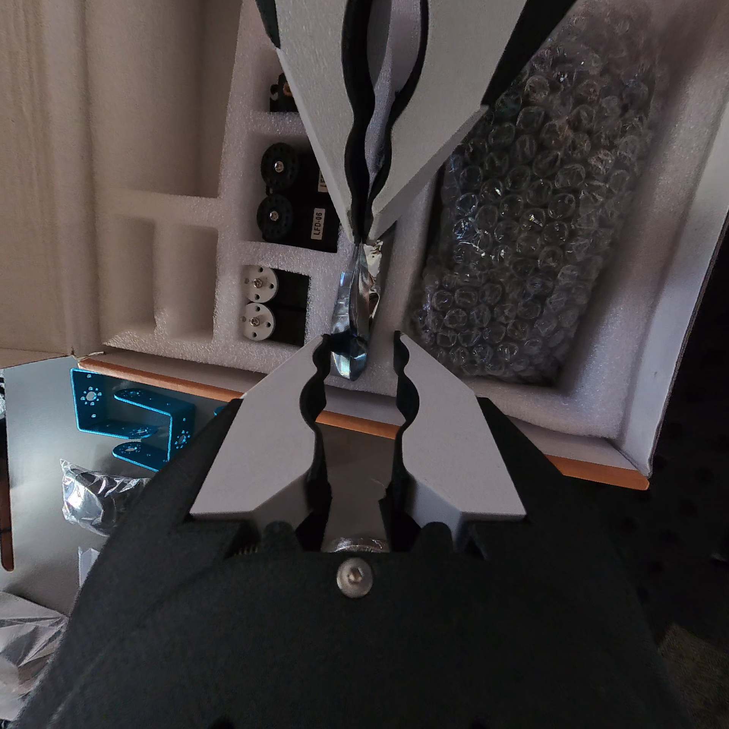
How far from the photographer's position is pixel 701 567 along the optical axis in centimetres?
18.3

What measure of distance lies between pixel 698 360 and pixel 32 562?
0.638m

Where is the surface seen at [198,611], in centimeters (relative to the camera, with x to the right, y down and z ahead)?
(-2.5, 3.7, 4.7)

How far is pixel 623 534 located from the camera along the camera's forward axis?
18.9 centimetres

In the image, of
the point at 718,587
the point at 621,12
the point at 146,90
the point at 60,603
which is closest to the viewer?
the point at 621,12

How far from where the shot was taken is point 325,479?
0.085 m

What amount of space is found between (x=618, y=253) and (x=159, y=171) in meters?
0.246

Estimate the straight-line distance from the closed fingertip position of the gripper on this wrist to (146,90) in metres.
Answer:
0.184

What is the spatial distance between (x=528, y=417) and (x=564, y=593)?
103 millimetres

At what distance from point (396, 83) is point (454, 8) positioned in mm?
78

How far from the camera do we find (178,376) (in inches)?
6.63

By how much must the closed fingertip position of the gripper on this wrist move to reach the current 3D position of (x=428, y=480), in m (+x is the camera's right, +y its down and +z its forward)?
(0.015, 0.041, -0.083)

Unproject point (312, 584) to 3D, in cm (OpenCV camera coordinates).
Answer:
(-0.8, 3.5, 4.9)

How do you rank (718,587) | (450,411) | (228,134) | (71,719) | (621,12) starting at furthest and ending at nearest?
1. (718,587)
2. (228,134)
3. (621,12)
4. (450,411)
5. (71,719)

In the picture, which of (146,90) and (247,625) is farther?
(146,90)

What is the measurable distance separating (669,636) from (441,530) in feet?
4.736

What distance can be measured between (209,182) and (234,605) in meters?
0.248

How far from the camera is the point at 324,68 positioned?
0.083 metres

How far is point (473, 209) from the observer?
13.2 cm

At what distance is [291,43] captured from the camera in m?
0.081

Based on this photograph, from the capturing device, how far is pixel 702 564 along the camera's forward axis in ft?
0.597

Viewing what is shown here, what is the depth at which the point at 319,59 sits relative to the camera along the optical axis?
82 millimetres

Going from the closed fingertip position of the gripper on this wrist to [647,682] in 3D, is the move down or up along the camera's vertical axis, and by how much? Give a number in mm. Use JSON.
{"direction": "down", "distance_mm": 59}

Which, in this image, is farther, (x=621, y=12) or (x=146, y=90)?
(x=146, y=90)

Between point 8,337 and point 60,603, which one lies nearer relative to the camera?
point 8,337

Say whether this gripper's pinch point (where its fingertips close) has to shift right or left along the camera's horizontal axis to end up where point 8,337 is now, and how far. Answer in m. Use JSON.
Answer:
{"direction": "left", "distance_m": 0.197}

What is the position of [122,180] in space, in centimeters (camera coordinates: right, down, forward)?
(-13.2, -10.0, 16.7)
